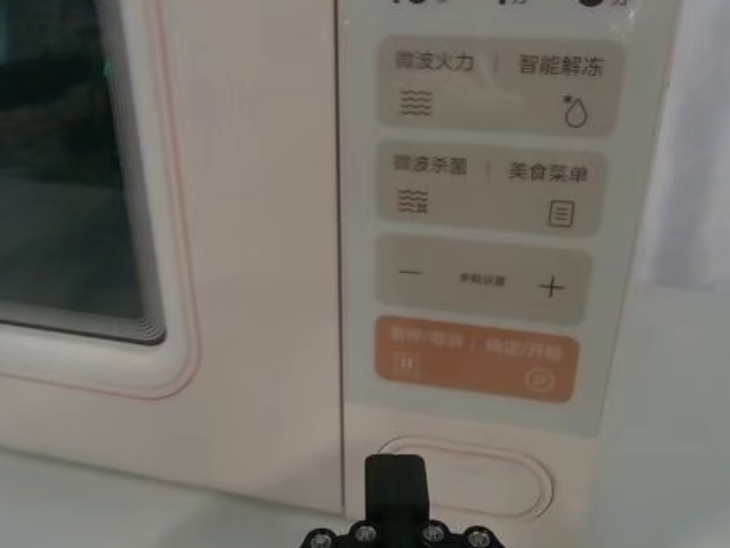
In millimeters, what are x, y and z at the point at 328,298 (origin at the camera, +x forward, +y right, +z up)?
(191, -11, -7)

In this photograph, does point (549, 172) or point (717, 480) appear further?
point (717, 480)

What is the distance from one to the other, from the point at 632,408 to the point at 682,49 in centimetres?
25.7

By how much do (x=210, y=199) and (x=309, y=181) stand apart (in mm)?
32

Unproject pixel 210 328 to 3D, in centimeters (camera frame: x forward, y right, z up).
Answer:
(20.8, -5.0, -1.8)

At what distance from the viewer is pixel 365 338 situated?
0.194 meters

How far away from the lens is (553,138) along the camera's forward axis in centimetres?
15.6

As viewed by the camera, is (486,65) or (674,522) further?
(674,522)

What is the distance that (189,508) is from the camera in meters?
0.250

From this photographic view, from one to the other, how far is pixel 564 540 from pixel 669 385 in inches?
5.74

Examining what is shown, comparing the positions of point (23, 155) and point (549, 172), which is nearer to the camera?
point (549, 172)

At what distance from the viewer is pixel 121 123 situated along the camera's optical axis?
0.616 ft

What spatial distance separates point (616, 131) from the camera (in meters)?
0.152

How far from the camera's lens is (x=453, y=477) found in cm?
21.0

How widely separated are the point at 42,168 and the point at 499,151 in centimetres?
14.6

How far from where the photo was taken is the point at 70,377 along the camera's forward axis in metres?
0.234

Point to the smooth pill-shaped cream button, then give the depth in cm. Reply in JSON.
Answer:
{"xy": [469, 479], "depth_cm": 20.9}

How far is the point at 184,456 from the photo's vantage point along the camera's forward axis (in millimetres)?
238
